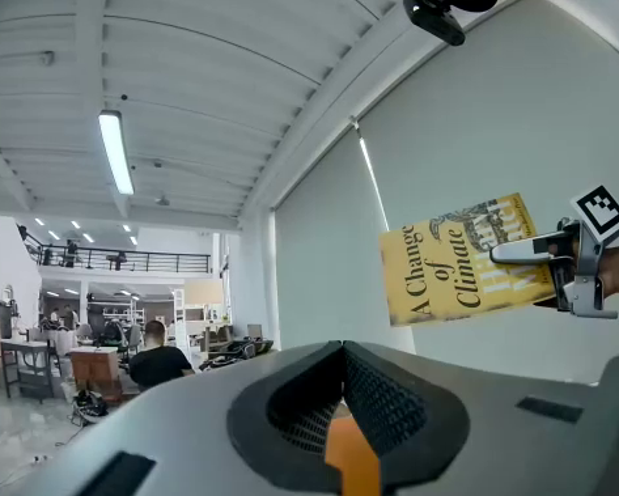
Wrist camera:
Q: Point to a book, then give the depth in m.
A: (x=461, y=255), 0.23 m
